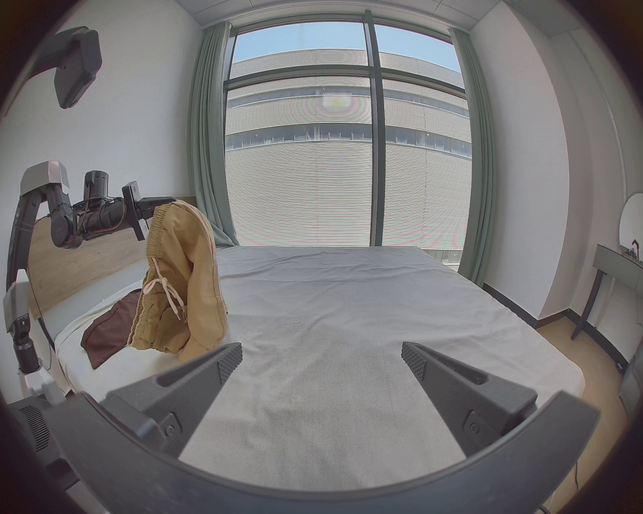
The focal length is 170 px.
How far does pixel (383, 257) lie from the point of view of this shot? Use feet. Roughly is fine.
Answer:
4 feet
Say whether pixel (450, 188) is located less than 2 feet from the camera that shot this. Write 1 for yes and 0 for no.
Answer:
0
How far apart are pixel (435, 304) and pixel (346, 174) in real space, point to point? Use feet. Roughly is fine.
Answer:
4 feet
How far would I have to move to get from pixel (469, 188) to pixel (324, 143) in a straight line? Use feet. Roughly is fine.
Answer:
5 feet
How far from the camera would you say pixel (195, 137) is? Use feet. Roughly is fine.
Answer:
4 feet
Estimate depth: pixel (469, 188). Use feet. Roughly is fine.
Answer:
4 feet
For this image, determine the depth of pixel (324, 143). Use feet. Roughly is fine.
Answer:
4 feet
